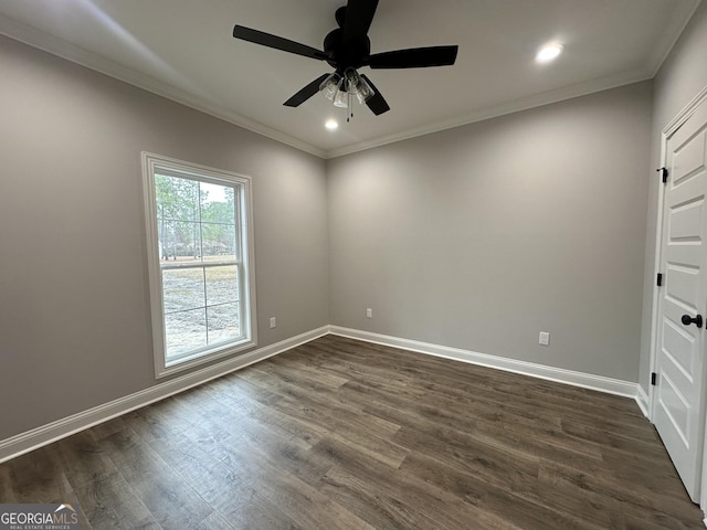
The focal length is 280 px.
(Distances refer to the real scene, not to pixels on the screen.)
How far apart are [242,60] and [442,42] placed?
4.91 ft

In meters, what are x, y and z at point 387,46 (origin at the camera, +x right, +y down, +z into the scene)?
(0.25, -1.59, 2.05)

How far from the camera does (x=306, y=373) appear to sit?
3020 mm

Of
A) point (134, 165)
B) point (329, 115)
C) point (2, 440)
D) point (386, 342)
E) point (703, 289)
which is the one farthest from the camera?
point (386, 342)

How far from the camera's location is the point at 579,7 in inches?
66.6

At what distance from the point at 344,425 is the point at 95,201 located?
2551 millimetres

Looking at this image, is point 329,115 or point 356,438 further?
point 329,115

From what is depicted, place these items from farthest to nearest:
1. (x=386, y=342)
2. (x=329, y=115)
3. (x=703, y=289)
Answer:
(x=386, y=342), (x=329, y=115), (x=703, y=289)

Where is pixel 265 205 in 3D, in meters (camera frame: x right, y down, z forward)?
(-1.07, -0.72, 3.44)

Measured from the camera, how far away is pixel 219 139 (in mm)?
2932

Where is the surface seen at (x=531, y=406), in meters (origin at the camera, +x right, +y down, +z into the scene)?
(1.48, 1.18, 2.35)

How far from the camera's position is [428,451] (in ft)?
6.11

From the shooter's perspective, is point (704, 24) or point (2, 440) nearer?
point (704, 24)

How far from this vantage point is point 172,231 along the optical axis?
2682mm

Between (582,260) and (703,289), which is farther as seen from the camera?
(582,260)

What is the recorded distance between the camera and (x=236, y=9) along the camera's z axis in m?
1.72

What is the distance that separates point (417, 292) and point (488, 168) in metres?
1.62

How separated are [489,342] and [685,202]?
194 cm

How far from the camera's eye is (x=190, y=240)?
2.83 m

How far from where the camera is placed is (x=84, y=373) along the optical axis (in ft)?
7.01

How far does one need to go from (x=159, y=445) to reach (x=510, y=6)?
3602 millimetres

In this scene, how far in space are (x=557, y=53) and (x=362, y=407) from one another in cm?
313

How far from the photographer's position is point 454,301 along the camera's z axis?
331 centimetres
